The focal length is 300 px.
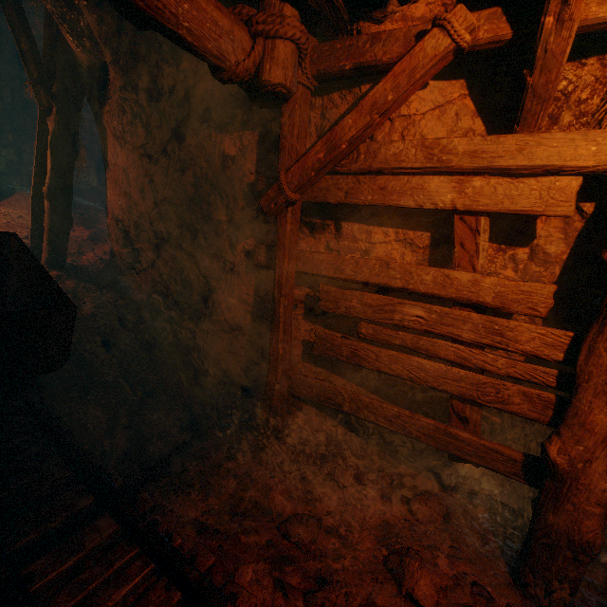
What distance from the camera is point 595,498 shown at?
198cm

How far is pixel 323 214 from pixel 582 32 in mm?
2137

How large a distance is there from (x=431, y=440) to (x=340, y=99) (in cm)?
325

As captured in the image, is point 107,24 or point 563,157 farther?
point 107,24

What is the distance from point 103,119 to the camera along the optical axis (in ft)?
15.2

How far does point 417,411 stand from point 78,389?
13.2 feet

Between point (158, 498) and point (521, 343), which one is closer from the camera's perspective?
point (521, 343)

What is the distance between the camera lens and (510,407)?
2.38 m

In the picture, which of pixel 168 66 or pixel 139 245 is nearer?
pixel 168 66

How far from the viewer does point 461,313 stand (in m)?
2.45

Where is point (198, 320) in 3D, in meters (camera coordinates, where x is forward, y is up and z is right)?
(4.16, -0.23, -1.44)

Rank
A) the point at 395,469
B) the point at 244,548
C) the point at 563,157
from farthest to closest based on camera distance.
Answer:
the point at 395,469
the point at 244,548
the point at 563,157

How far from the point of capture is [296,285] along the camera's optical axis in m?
3.47

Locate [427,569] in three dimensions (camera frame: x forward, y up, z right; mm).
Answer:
(2182, -1912, 890)

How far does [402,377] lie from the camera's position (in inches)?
109

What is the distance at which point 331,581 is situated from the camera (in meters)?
2.29

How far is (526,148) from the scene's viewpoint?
2.08 m

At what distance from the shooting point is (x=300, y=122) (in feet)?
8.86

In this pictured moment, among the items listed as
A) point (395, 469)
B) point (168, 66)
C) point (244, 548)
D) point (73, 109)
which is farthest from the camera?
point (73, 109)

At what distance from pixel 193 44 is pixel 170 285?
11.4 feet

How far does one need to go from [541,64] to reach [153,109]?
4.27 metres

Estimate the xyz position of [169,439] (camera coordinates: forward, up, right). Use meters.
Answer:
(3.61, -1.62, -1.59)

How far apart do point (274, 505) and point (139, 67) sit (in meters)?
5.39
